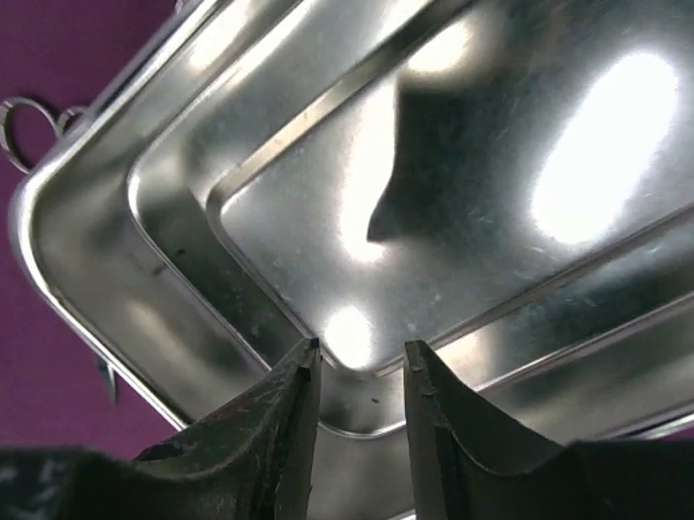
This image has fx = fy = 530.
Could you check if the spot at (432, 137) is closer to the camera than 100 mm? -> No
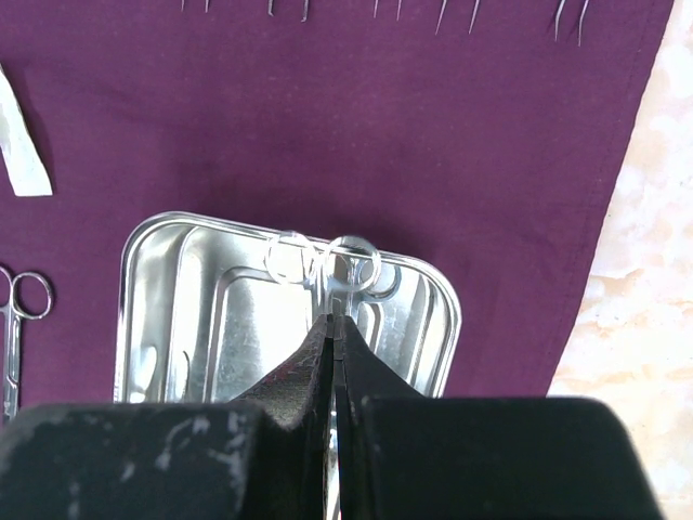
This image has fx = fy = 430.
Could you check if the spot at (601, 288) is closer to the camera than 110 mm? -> No
